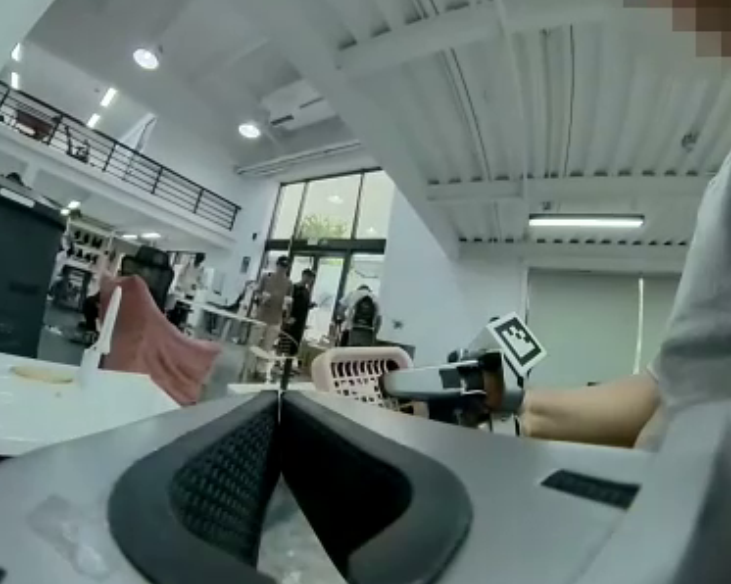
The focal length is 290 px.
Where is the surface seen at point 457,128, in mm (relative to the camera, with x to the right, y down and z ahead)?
(839, -1328, 2332)

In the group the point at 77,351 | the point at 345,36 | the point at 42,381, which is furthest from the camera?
the point at 77,351

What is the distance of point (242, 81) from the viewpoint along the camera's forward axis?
4191mm

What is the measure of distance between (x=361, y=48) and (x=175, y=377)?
2271 millimetres

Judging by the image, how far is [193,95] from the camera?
4.448 m

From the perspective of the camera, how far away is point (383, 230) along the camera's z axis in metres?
5.974

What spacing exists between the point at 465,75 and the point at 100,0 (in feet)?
16.872

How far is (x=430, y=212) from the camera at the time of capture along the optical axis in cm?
365.3

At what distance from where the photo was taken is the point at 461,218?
4.117 m

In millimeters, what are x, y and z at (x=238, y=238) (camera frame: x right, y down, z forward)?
(-3423, -1446, 7435)

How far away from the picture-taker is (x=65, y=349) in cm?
189.4

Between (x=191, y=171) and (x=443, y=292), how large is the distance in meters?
6.179

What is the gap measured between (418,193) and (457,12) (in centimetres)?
199.8

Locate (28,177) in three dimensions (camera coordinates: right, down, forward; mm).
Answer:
(-5869, -1922, 2774)

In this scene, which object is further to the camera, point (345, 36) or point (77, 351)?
point (77, 351)

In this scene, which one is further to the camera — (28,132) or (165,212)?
(165,212)

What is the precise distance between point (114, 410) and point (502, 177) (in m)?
3.543

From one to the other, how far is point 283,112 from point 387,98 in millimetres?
4191

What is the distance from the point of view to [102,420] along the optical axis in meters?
0.605

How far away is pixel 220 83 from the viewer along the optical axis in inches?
164.99

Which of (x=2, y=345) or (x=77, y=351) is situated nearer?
(x=2, y=345)

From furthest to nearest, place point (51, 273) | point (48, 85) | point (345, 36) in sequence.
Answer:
point (48, 85)
point (345, 36)
point (51, 273)

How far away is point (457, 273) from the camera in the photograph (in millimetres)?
4962
